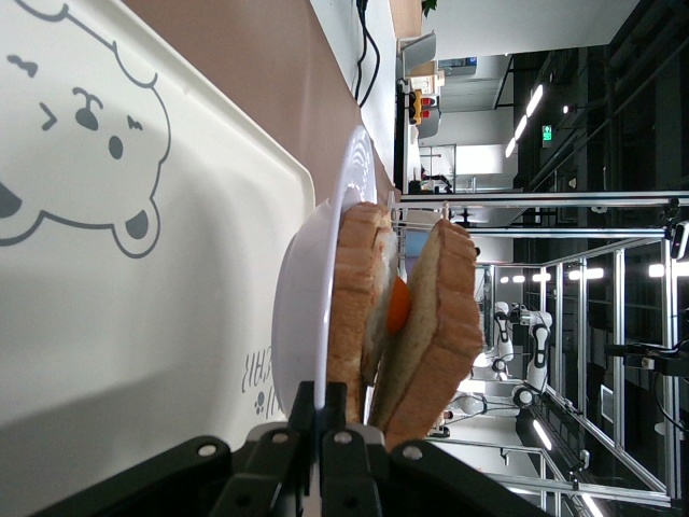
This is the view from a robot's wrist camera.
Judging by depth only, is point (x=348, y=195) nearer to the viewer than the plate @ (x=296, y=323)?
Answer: No
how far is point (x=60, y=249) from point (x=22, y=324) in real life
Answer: About 3.2 centimetres.
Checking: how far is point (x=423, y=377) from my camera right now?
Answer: That's 15.2 centimetres.
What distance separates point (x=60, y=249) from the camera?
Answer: Looks like 16.7 centimetres.
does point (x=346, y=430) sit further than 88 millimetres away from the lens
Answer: Yes
